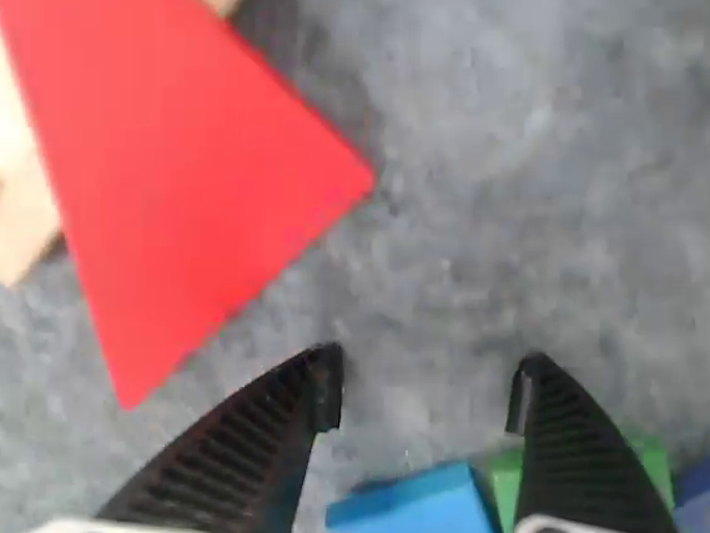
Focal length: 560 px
1. which is deeper the spot at [391, 479] or the spot at [534, 407]
Reply in plain English.
The spot at [391, 479] is more distant.
